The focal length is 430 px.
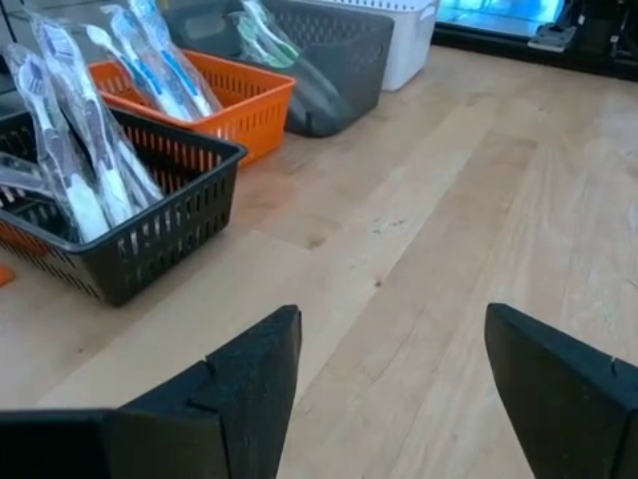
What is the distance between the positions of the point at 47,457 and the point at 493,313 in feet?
0.295

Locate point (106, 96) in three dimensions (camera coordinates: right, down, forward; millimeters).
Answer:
(-146, -99, 308)

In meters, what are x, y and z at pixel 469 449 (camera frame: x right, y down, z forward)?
(0.063, 0.087, 0.172)

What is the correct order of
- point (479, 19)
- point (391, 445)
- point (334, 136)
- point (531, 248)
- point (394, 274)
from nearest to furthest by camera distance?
point (391, 445) < point (394, 274) < point (531, 248) < point (334, 136) < point (479, 19)

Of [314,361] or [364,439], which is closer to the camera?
[364,439]

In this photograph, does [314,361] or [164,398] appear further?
[314,361]

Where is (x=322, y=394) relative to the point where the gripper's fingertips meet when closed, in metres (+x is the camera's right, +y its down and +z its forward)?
(-0.016, 0.050, 0.085)

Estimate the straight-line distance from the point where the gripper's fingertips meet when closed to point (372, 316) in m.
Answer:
0.124

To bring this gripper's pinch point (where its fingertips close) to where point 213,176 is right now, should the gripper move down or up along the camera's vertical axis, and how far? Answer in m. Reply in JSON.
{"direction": "up", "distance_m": 0.056}

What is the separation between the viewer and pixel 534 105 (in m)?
0.476

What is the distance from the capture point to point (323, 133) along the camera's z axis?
39.5 centimetres

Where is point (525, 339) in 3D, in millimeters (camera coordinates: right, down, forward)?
(41, 20, 82)

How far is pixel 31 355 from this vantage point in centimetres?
21.0

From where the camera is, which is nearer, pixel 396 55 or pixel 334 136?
pixel 334 136

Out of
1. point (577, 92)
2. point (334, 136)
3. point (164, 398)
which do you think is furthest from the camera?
point (577, 92)

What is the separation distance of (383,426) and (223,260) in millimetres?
137

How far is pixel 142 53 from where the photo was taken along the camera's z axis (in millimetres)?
364

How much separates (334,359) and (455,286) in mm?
88

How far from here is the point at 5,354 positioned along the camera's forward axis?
0.211 metres

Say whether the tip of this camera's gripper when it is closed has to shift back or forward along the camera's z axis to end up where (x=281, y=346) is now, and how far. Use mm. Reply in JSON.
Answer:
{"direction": "back", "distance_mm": 21}

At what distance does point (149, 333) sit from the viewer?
0.220m

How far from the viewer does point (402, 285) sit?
24.8 centimetres

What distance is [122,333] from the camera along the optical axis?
220 millimetres

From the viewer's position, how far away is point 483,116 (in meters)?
0.448

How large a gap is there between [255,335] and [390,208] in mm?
237

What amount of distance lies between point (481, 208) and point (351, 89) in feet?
0.558

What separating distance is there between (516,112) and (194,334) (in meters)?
0.414
